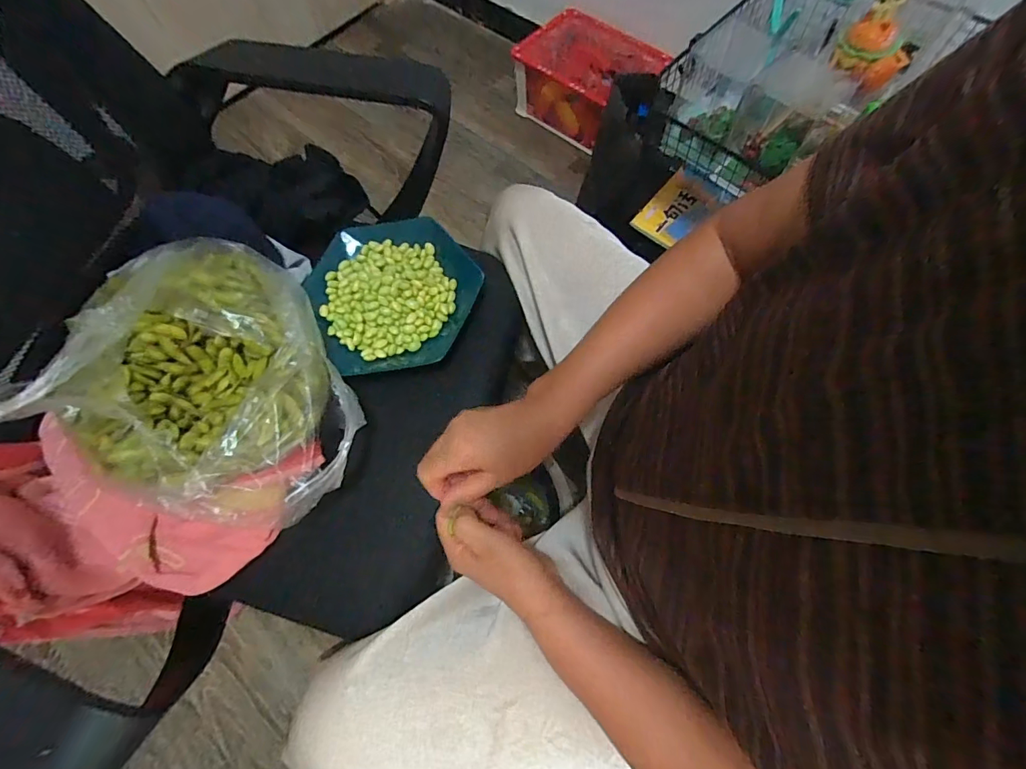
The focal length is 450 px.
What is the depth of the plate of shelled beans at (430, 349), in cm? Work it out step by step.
Edges: (302, 284), (483, 284)
Actual size ≈ 20.2 cm
Apparent size = 483 - 302 = 181 px
Depth = focal length × actual size / apparent size = 450 × 20.2 / 181 = 50.2 cm
